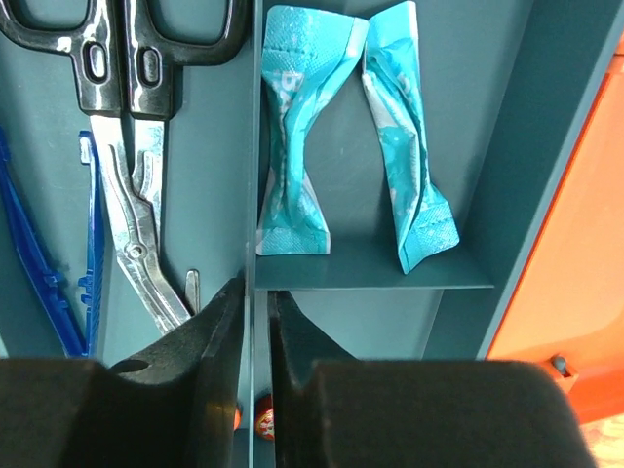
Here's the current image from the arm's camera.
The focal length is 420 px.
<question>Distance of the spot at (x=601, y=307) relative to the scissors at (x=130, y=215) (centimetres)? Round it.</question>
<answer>22 centimetres.</answer>
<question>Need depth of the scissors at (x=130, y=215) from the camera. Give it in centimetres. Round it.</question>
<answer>12 centimetres.</answer>
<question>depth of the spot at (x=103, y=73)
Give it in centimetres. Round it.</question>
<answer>10 centimetres.</answer>
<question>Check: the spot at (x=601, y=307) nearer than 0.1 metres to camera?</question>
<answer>Nope.</answer>
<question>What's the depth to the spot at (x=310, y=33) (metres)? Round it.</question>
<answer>0.10 metres.</answer>
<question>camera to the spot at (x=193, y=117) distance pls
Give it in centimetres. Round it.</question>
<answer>11 centimetres.</answer>
